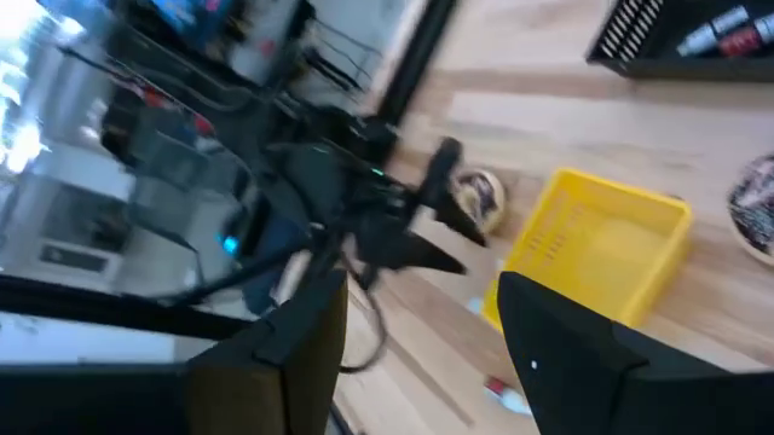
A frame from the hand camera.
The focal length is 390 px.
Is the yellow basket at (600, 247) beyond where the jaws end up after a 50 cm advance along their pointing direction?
No.
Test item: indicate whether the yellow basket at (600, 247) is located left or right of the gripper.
Right.
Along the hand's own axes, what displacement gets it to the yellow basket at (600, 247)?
Right 18.3 cm, down 9.3 cm, forward 22.8 cm.
